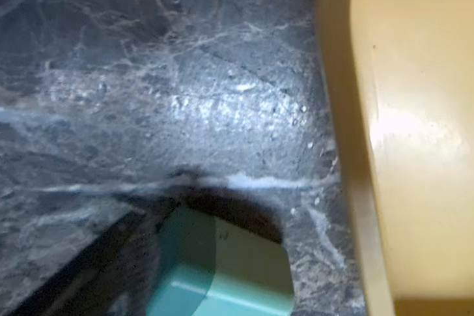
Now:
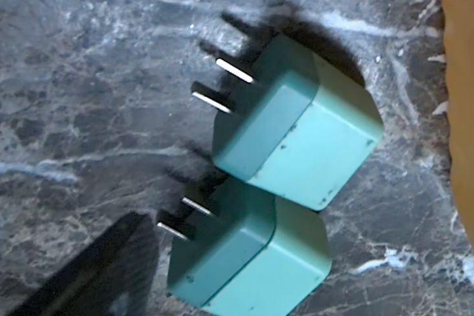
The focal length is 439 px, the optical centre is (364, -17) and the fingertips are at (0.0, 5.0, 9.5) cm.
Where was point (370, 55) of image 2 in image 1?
[283, 208]
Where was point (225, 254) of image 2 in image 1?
out of view
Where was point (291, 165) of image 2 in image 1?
out of view
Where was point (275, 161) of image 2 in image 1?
out of view
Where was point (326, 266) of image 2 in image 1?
out of view
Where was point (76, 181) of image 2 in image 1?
out of view
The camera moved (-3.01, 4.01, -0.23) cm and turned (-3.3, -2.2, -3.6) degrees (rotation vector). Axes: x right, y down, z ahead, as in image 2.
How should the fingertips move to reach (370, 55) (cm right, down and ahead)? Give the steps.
Match in image 1: (283, 208)
Lens distortion: small, but non-square pixels can throw off triangulation
Depth by eye ≈ 16.9 cm
Right of the camera ≈ 0.2 cm
Down from the camera ≈ 2.6 cm
Offset = (right, down, depth) - fingertips = (0.2, 2.6, 16.9) - (0.0, 5.0, 9.5) = (0.2, -2.4, 7.4) cm
Between the fingers? no
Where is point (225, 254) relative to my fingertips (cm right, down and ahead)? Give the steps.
Match in image 1: out of view, so can't triangulate
Depth by eye ≈ 15.0 cm
Right of the camera ≈ -4.7 cm
Down from the camera ≈ 8.7 cm
Offset = (right, down, depth) - fingertips = (-4.7, 8.7, 15.0) - (0.0, 5.0, 9.5) = (-4.7, 3.7, 5.5) cm
Between the fingers? no
